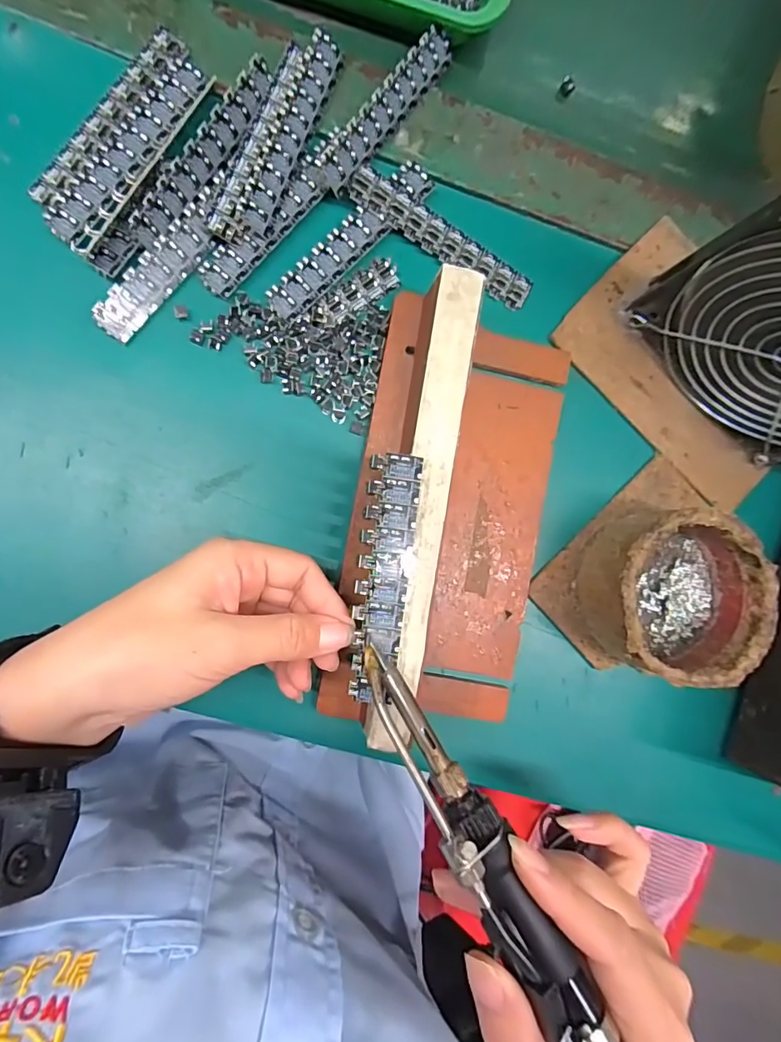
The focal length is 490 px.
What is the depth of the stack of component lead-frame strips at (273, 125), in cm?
24.4
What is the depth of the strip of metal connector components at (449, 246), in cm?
25.7
